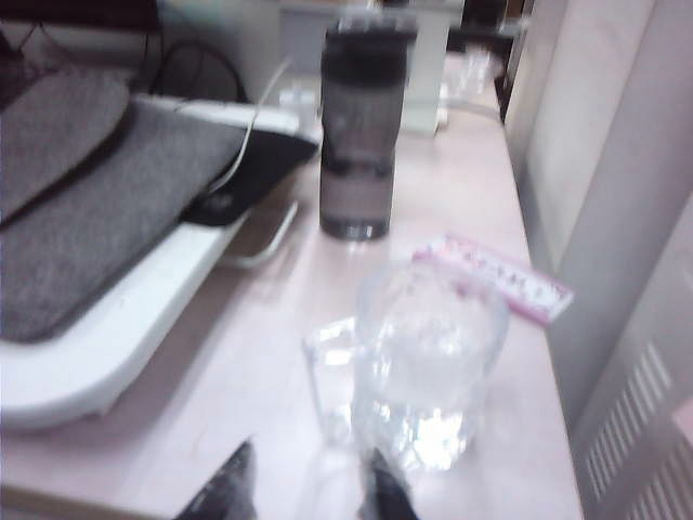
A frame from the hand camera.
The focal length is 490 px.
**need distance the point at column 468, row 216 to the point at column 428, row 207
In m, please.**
Approx. 0.045 meters.

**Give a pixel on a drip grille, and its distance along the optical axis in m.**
Not in this picture.

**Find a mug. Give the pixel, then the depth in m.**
column 428, row 369, 0.232 meters

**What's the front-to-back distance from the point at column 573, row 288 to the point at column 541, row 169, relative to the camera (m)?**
Approx. 0.142 meters.

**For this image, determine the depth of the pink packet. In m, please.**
Approx. 0.428 meters.

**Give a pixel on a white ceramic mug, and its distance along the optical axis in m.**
Can't see any white ceramic mug.

